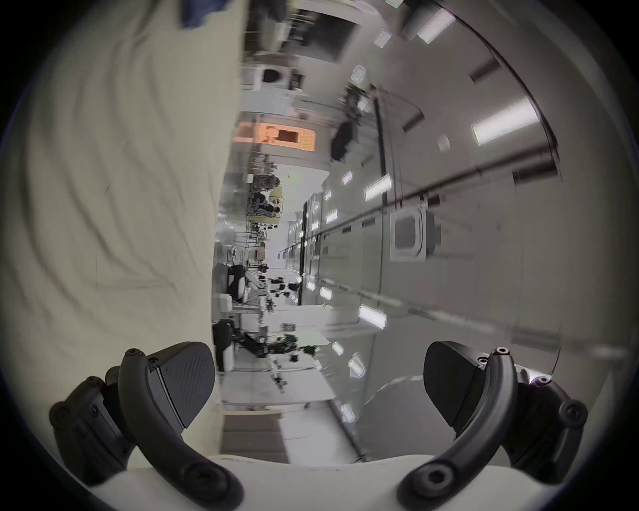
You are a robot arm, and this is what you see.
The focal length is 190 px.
* **point (163, 163) camera range:** 10.0 inches
